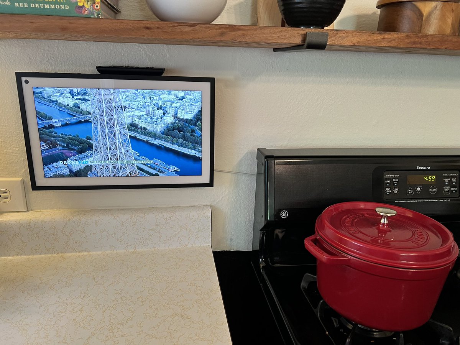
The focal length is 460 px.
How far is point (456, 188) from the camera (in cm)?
98.3
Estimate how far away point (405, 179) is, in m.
0.971
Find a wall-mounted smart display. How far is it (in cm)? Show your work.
Position in the image: (117, 130)
Edge pixels: (23, 126), (213, 135)
Size in pixels = √((213 − 23)² + (135 − 126)²) = 190 px
True size ≈ 39.9 cm
Depth = focal length × true size / size in pixels = 460 × 39.9 / 190 = 96.6 cm
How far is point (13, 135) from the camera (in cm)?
95.4
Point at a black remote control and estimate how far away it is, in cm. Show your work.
Position in the image: (129, 70)
Edge pixels: (96, 68), (163, 72)
Size in pixels = √((163 − 96)² + (72 − 68)²) = 67 px
True size ≈ 13.6 cm
Depth = focal length × true size / size in pixels = 460 × 13.6 / 67 = 93.4 cm
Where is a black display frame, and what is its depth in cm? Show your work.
Position in the image: (106, 179)
Edge pixels: (22, 127), (213, 138)
Size in pixels = √((213 − 22)² + (138 − 127)²) = 191 px
True size ≈ 39.8 cm
Depth = focal length × true size / size in pixels = 460 × 39.8 / 191 = 95.9 cm
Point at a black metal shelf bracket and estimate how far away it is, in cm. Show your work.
Position in the image: (309, 43)
Edge pixels: (273, 51), (328, 37)
Size in pixels = √((328 − 273)² + (51 − 37)²) = 57 px
True size ≈ 9.9 cm
Depth = focal length × true size / size in pixels = 460 × 9.9 / 57 = 79.9 cm
